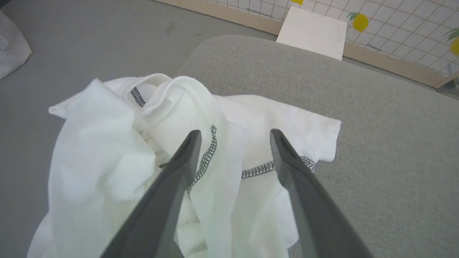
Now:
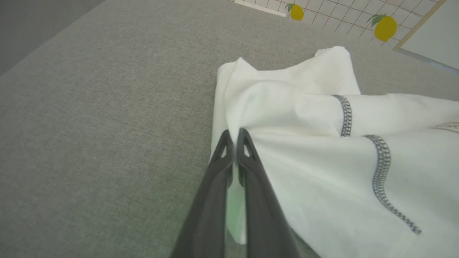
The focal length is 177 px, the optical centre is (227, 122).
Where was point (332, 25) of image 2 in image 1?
[400, 37]
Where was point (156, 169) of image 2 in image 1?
out of view
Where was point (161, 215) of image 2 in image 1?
out of view
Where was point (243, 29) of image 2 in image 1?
[341, 114]
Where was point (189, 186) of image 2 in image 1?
out of view
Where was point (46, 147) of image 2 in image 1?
out of view
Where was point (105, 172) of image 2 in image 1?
out of view
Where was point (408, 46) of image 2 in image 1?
out of view
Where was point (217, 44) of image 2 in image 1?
hidden
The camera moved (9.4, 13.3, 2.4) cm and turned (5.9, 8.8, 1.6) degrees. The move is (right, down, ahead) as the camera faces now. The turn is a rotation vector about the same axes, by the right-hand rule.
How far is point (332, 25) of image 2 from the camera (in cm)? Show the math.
In image 1: (400, 37)
Lens distortion: too large to triangulate
Estimated depth ~ 68.7 cm
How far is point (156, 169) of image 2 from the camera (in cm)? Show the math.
In image 1: out of view, so can't triangulate
Estimated depth ~ 12.3 cm
